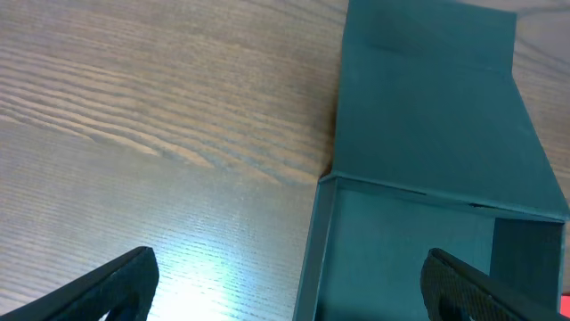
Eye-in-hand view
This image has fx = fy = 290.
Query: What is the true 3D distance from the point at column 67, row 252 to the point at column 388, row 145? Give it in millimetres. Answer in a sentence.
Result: I get 338 mm.
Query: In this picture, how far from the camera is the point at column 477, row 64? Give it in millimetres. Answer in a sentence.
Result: It's roughly 337 mm from the lens.
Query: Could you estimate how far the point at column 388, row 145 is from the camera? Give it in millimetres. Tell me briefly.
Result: 255 mm or so.
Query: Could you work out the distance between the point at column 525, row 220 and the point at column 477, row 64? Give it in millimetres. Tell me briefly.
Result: Approximately 181 mm.
